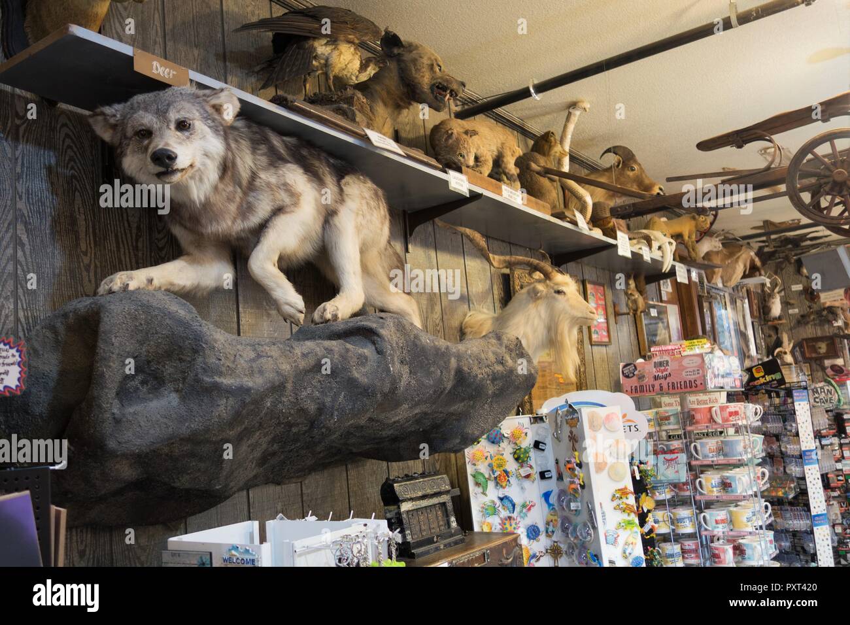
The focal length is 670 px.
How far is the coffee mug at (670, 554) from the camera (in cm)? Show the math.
Edges: (659, 543), (684, 565)
True span ≈ 14.8 cm
Span in the image = √((684 - 659)² + (565 - 543)²) = 33 px
Depth = focal length × true span / span in the image = 670 × 14.8 / 33 = 300.5 cm
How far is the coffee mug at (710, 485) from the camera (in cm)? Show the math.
Edges: (695, 483), (722, 483)
True span ≈ 13.1 cm
Span in the image = 722 - 695 = 27 px
Depth = focal length × true span / span in the image = 670 × 13.1 / 27 = 325.1 cm
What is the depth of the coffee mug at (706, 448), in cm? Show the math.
Edges: (690, 449), (722, 449)
True span ≈ 15.4 cm
Span in the image = 722 - 690 = 32 px
Depth = focal length × true span / span in the image = 670 × 15.4 / 32 = 322.4 cm
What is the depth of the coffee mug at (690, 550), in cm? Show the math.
Edges: (689, 539), (689, 565)
True span ≈ 11.9 cm
Span in the image = 565 - 539 = 26 px
Depth = focal length × true span / span in the image = 670 × 11.9 / 26 = 306.7 cm
